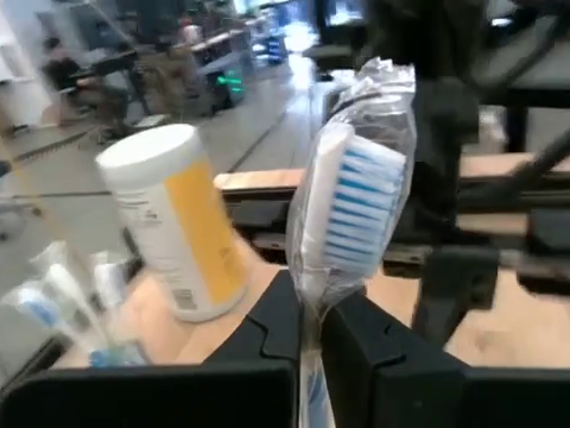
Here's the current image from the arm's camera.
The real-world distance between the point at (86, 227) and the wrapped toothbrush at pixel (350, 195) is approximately 3.03 m.
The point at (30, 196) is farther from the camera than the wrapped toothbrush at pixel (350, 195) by 3.50 m.
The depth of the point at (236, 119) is 4.25 m.
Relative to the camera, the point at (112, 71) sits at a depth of 4.06 m.
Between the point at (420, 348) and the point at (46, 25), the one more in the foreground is the point at (420, 348).
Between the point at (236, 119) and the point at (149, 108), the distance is 1.11 m.
